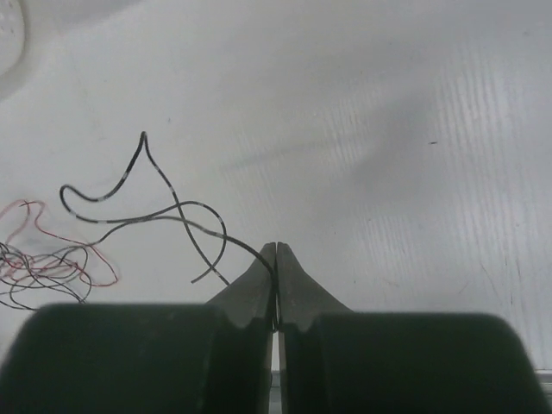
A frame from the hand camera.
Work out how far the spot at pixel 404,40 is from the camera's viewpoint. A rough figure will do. It's roughly 228 millimeters from the lens.
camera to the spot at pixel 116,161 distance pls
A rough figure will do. I'd say 339 millimeters.
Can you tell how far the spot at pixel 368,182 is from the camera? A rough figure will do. Around 261 millimeters.
